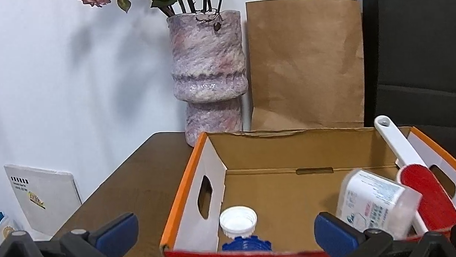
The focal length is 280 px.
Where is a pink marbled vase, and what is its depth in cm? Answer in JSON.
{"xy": [206, 43], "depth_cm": 40.4}
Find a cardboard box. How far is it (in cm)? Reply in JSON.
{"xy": [288, 176], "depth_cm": 39.9}
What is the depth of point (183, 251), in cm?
18.5
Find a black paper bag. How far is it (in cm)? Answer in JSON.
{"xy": [427, 28], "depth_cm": 32.9}
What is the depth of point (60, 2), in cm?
54.1
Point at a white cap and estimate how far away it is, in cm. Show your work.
Location: (239, 219)
Endpoints: (220, 224), (257, 219)
Apparent size = sqrt((257 - 220)^2 + (224 - 219)^2) = 37 px
Actual size ≈ 4.0 cm
Depth = focal length * actual size / apparent size = 280 * 4.0 / 37 = 30.3 cm
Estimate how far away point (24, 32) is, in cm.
59.4
